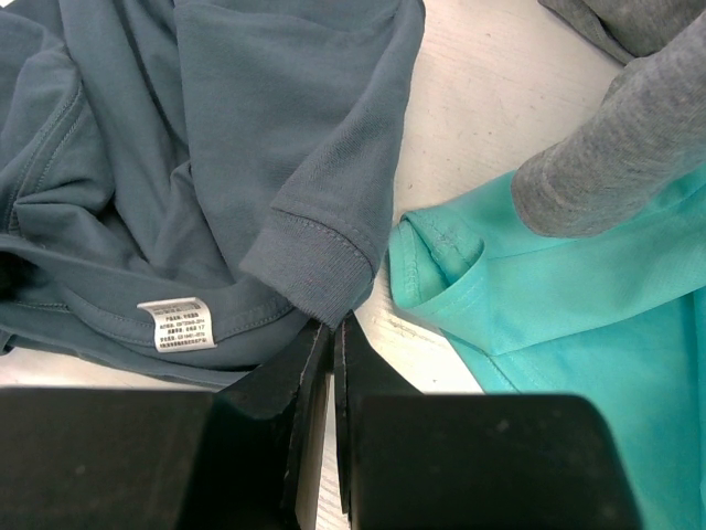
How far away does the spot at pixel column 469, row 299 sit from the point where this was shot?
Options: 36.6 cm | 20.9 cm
20.9 cm
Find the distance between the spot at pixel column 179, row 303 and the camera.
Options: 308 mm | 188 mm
188 mm
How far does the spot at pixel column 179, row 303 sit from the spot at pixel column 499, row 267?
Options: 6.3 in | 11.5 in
6.3 in
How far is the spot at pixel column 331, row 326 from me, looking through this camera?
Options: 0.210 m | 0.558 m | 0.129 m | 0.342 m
0.129 m
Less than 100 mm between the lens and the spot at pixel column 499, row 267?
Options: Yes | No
No
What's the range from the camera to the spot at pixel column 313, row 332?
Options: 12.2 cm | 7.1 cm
12.2 cm
